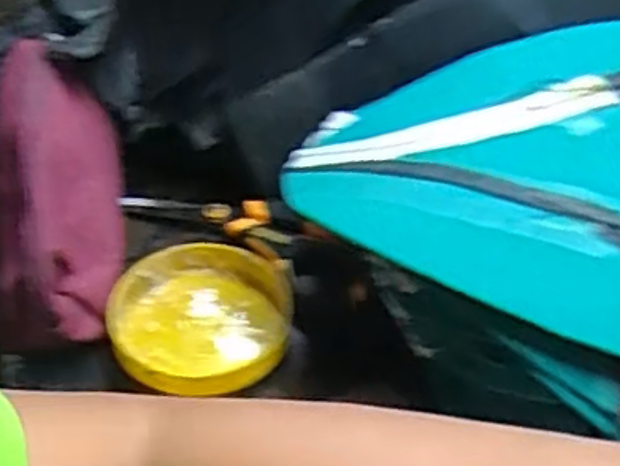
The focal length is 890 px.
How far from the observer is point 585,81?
43.7 cm

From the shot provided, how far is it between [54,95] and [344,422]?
34.0 cm

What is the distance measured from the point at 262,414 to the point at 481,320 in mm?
119

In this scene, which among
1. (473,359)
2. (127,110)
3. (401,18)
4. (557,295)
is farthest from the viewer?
(127,110)

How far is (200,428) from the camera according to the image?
0.946 ft

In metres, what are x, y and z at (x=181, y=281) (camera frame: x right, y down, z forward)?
(-0.074, 0.028, 0.509)

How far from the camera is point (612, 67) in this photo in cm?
44.0

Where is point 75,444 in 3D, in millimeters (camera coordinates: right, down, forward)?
(-73, 66, 272)

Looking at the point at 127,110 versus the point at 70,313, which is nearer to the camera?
the point at 70,313

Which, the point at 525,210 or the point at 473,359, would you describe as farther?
the point at 473,359

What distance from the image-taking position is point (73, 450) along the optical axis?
27.1 centimetres

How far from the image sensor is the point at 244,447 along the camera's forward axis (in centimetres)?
28.4

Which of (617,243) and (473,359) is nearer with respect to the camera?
(617,243)

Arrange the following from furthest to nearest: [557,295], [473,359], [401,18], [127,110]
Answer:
[127,110] → [401,18] → [473,359] → [557,295]

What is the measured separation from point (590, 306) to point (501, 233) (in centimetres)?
5.1

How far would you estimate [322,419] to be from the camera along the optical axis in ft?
0.96

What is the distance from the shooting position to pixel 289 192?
0.43 metres

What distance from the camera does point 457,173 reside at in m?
0.42

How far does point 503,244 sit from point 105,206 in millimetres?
239

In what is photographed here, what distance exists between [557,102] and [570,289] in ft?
0.38

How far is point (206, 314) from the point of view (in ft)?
1.61

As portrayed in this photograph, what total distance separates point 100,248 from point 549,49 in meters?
0.27

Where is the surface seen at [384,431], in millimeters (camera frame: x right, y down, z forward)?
(24, 64, 288)
